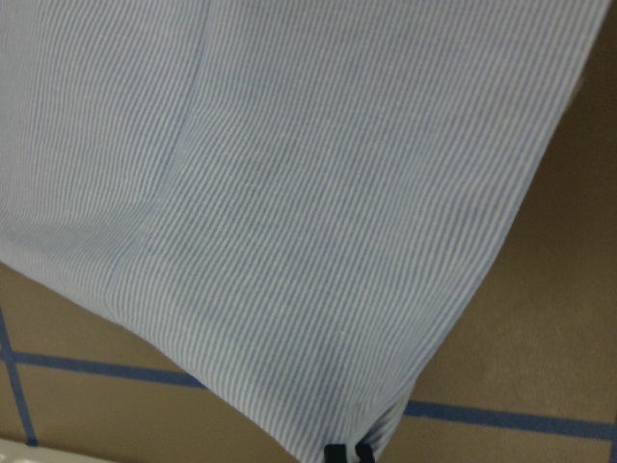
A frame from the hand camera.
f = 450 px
Along the viewing direction, how far away is the surface at [118, 394]?

It's about 29.8 cm away.

How far away does the surface at [521, 352] sit from the point where this was shot?

I'd say 21.7 cm.

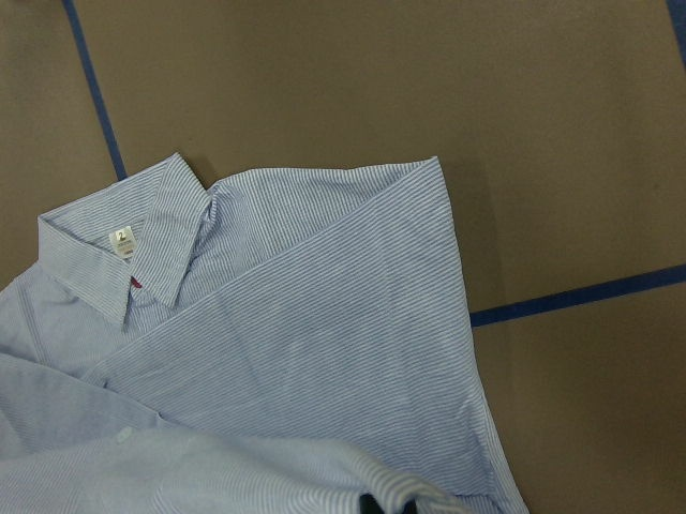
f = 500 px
Along the viewing direction, how far away is the surface at [502, 44]?

It's about 30.0 cm away.

How far away does the surface at [16, 402] sit from the point where this was shot?

I'd say 47.7 cm.

